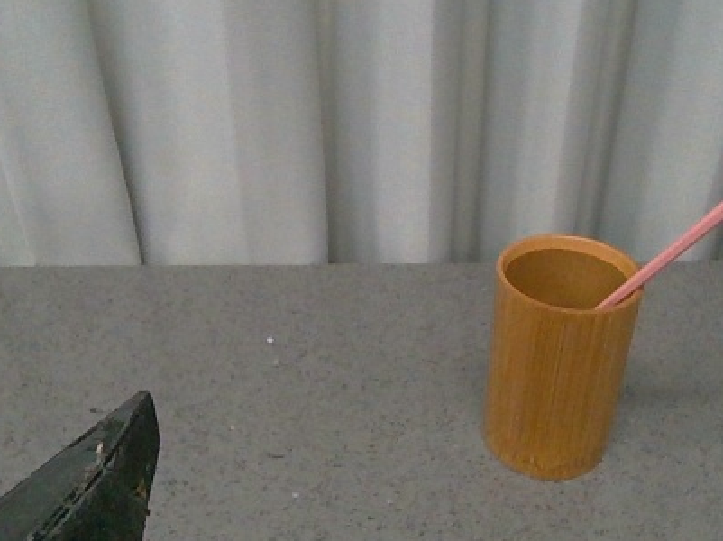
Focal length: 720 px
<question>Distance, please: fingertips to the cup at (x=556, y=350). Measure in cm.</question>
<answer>30.1</answer>
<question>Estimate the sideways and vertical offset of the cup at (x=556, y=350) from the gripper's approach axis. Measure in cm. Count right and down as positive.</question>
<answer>[8.7, 17.1]</answer>
